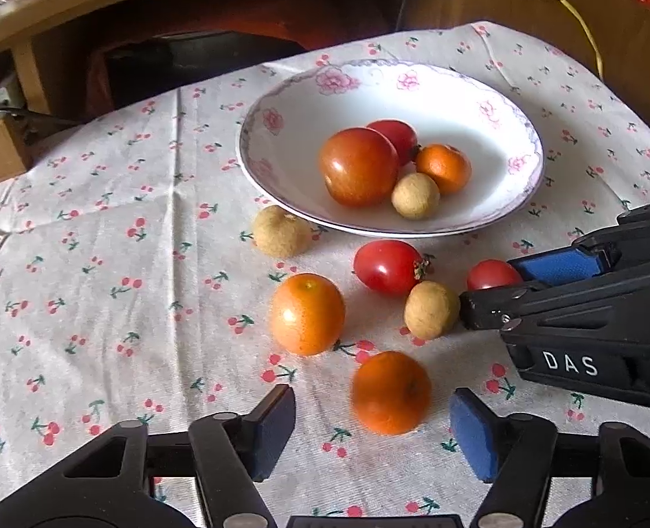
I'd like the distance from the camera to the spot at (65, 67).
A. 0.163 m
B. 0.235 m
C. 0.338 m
C
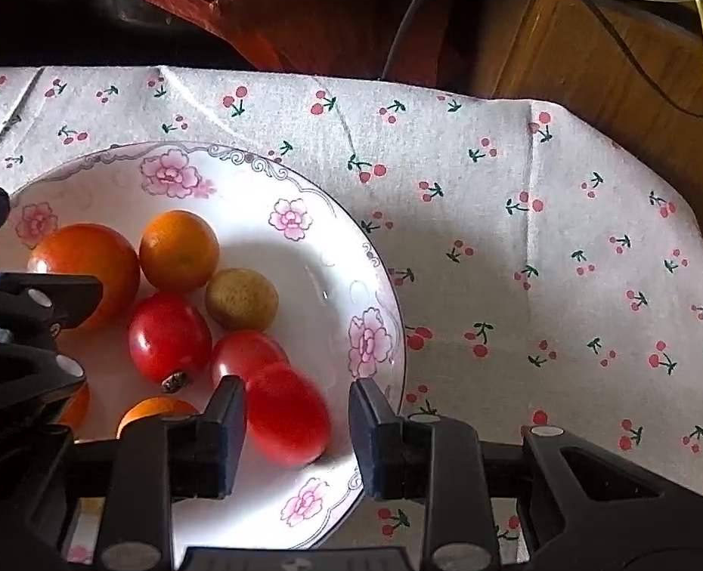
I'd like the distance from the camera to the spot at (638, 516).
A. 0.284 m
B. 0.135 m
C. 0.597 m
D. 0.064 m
D
